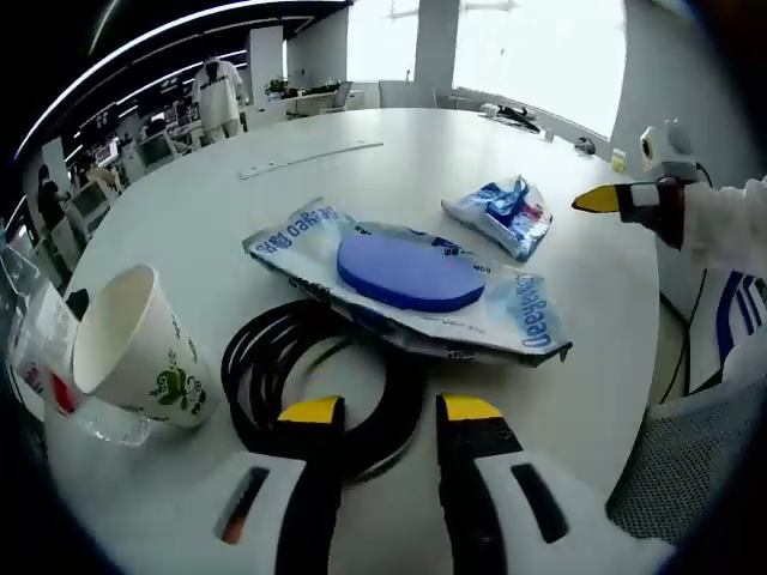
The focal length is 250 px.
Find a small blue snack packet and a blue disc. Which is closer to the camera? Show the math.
Small blue snack packet: pixel (499, 215), depth ≈ 23.0 cm
Blue disc: pixel (409, 270), depth ≈ 16.5 cm
Depths: 16.5 < 23.0
Answer: blue disc
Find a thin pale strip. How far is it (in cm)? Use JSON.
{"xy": [308, 159], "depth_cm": 39.7}
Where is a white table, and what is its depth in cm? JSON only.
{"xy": [217, 229], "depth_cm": 24.4}
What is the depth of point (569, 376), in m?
0.137
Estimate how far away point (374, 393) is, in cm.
13.3
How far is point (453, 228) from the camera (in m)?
0.250
